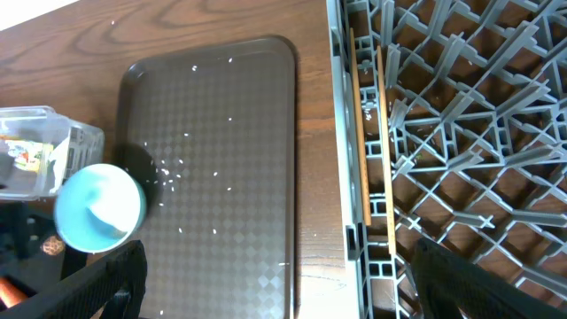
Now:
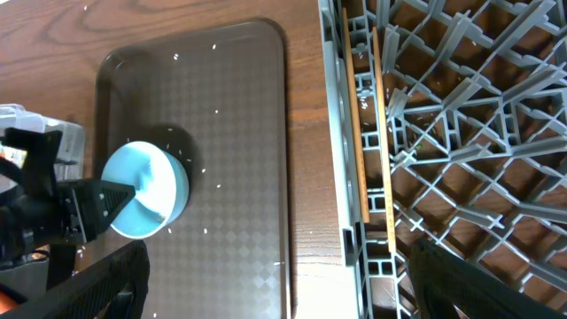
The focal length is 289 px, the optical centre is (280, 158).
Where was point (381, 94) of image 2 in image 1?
[384, 106]
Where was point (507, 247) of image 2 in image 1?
[501, 252]
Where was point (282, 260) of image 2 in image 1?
[287, 261]
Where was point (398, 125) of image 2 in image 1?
[399, 135]
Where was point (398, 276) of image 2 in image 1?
[397, 277]
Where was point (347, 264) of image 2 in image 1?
[350, 260]
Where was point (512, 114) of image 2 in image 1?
[505, 128]
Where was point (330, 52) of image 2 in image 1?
[338, 67]
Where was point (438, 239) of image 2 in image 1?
[436, 242]
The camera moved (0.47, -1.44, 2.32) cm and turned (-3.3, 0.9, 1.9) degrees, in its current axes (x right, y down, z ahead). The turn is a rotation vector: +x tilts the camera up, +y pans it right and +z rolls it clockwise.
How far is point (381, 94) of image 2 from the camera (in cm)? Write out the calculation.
Match in image 1: (384, 106)
Lens distortion: small
Corrected for the turn = (384, 106) rotated by (3.3, -0.9, -1.9) degrees = (378, 86)
Parallax in y = 86 - 94 = -8 px, too small to triangulate
Estimated depth ~ 30.4 cm
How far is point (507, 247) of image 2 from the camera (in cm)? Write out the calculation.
Match in image 1: (501, 252)
Lens distortion: small
Corrected for the turn = (501, 252) rotated by (3.3, -0.9, -1.9) degrees = (493, 226)
Parallax in y = 226 - 247 = -21 px
Pixels from centre = 226 - 158 = 68 px
Depth = (focal length * move down - pixels from centre * move ahead) / parallax = (289 * (-1.44) - 68 * 2.32) / (-21) = (-416.16 - 157.76) / (-21) = -573.92 / (-21) = 27.3 cm
